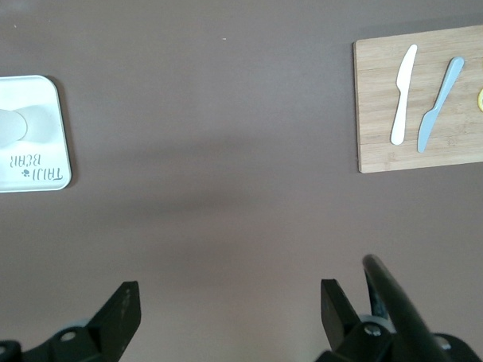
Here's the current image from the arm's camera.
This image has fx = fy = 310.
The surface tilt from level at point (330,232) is 0°.
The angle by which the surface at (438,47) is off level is 0°.
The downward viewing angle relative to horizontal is 76°.
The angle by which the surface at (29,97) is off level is 2°.
